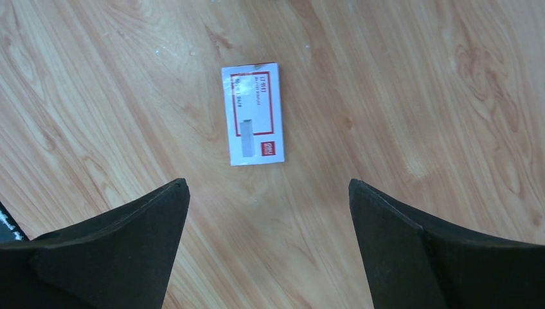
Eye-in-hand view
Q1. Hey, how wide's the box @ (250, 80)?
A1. 3.8cm

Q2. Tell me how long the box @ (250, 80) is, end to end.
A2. 6.8cm

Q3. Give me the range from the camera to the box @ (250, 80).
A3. 18.7cm

